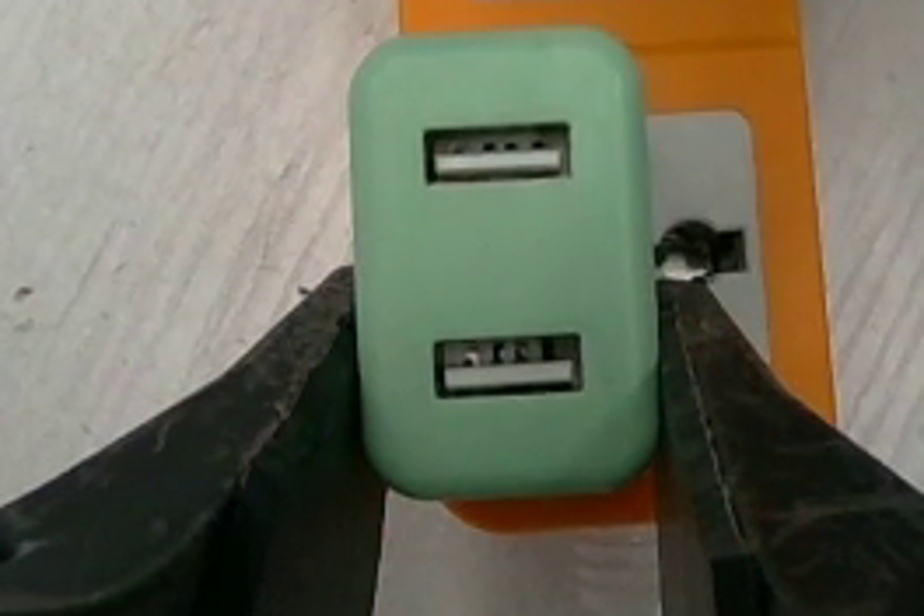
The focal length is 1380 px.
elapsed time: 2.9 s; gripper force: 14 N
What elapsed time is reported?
The reported elapsed time is 2.9 s.
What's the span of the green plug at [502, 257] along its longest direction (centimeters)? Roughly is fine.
~4 cm
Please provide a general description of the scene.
Two dark gripper jaws hold a green, rounded block with two USB-style ports on its face. Behind it lies a flat orange item with a grey section and a dark cut-out. The surface beneath is pale and has a lightly streaked texture.
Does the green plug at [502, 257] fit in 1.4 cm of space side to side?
No
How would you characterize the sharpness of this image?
Slightly soft and blurry.
